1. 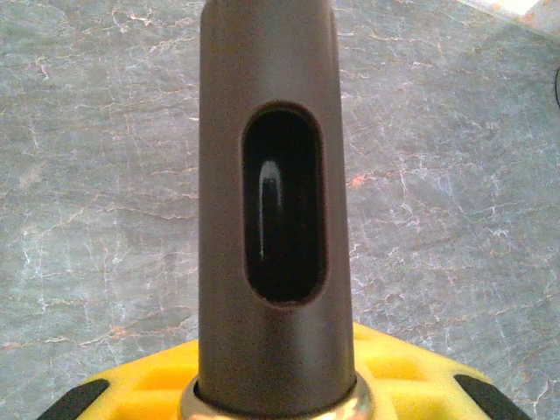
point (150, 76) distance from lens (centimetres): 33.3
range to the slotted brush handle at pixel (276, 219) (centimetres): 6.1
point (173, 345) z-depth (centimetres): 27.7
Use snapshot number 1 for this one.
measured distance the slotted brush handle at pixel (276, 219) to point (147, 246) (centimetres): 25.6
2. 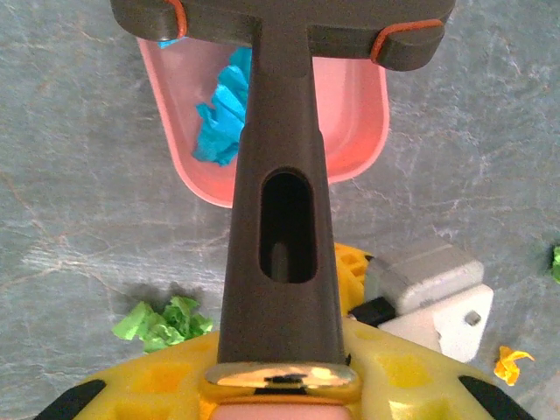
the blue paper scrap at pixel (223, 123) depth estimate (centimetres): 19.7
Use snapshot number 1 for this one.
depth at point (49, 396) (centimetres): 24.3
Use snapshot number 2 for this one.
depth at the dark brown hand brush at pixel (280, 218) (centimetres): 8.3
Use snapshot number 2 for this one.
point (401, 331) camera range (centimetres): 12.2
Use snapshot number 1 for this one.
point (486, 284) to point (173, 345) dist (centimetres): 34.8
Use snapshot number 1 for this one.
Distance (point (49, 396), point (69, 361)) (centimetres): 2.4
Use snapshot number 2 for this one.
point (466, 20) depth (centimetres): 24.9
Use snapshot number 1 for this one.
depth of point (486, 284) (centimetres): 39.5
